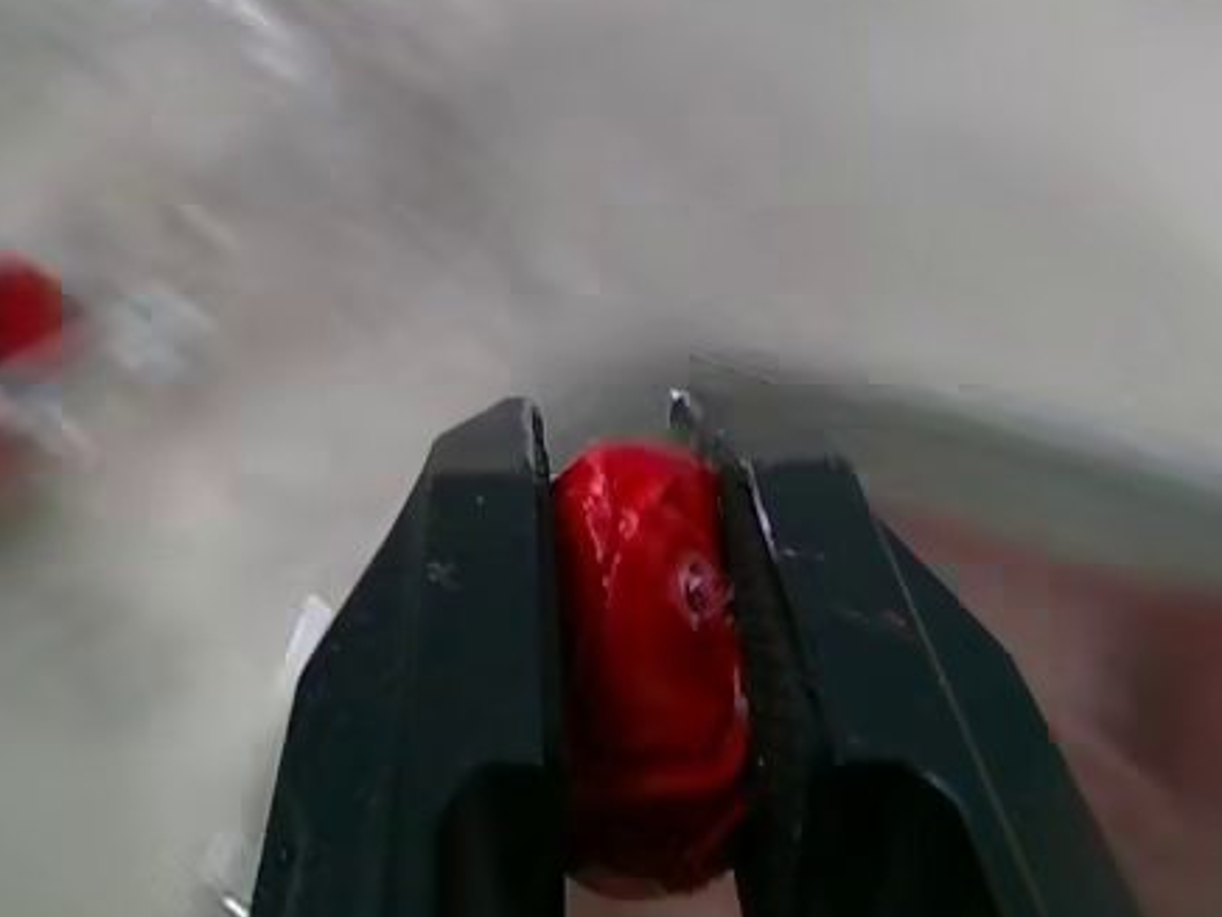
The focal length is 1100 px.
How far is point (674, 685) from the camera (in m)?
0.068
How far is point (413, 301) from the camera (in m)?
0.268
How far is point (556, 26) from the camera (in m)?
0.295
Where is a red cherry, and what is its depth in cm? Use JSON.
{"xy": [657, 705], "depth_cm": 6.7}
